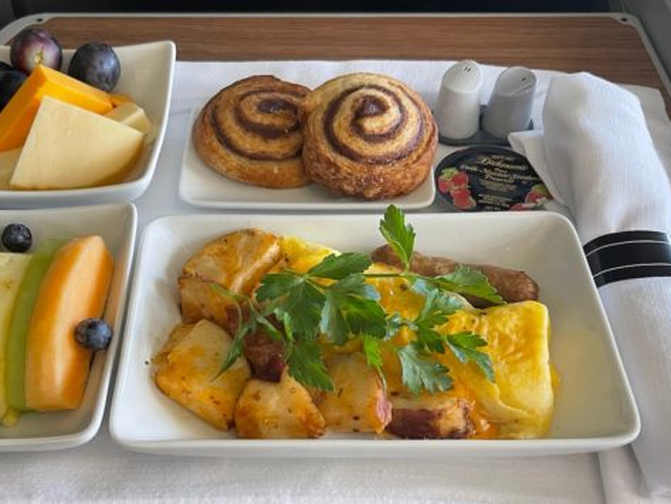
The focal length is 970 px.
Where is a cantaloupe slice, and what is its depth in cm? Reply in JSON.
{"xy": [60, 321], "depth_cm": 35.8}
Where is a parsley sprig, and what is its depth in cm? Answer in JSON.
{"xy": [362, 315], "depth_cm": 34.4}
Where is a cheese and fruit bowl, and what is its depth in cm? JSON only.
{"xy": [43, 125], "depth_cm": 43.8}
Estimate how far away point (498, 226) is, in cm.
40.4
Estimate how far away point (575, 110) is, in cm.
44.7
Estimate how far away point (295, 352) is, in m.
0.347
